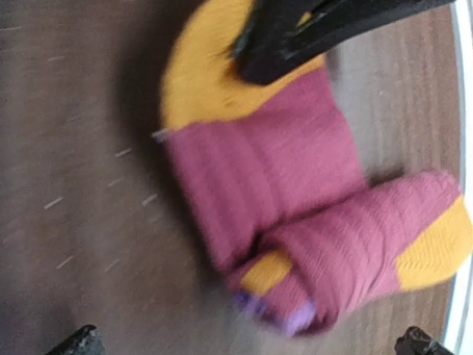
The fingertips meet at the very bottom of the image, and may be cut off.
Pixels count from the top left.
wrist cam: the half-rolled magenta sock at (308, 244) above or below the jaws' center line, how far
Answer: 0.017 m up
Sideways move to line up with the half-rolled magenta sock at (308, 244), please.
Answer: 0.019 m right
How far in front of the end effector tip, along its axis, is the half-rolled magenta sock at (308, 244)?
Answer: 0.032 m
